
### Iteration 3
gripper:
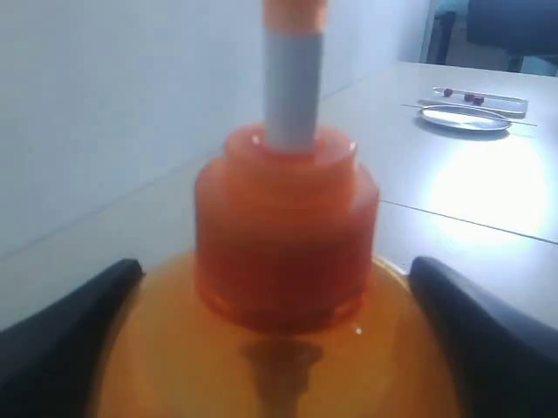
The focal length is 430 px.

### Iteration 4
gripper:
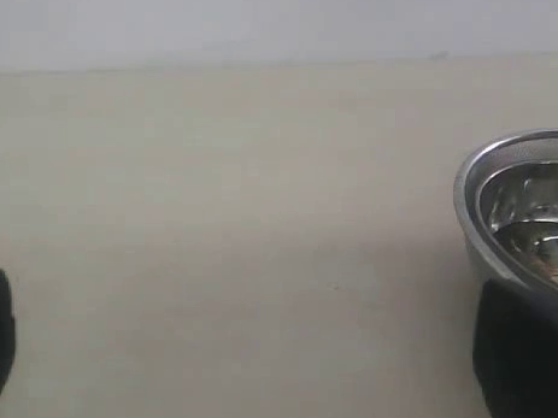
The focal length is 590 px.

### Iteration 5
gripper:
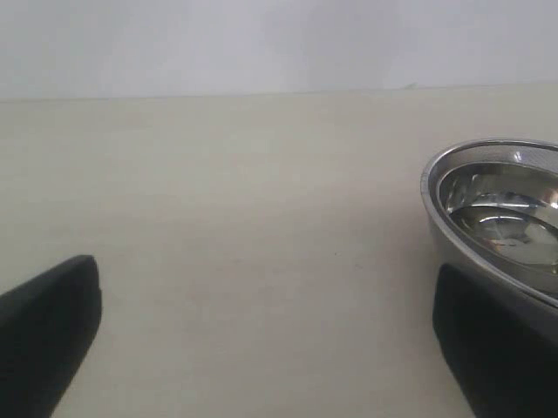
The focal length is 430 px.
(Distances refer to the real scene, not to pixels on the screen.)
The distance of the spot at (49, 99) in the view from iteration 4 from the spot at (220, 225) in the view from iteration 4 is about 28.0 centimeters.
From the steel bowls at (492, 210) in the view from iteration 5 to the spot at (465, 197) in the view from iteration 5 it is 2.6 centimeters.
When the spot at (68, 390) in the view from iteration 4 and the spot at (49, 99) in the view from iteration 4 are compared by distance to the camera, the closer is the spot at (68, 390) in the view from iteration 4.
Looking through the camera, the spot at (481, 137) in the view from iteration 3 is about 86.9 centimeters away.
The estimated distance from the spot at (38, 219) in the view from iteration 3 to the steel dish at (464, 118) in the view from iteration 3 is 85.6 centimeters.
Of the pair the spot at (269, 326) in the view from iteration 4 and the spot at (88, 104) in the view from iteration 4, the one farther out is the spot at (88, 104) in the view from iteration 4.
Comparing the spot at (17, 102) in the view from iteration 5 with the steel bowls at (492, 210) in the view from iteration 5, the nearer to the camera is the steel bowls at (492, 210) in the view from iteration 5.
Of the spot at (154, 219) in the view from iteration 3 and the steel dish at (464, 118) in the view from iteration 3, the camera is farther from the steel dish at (464, 118) in the view from iteration 3.
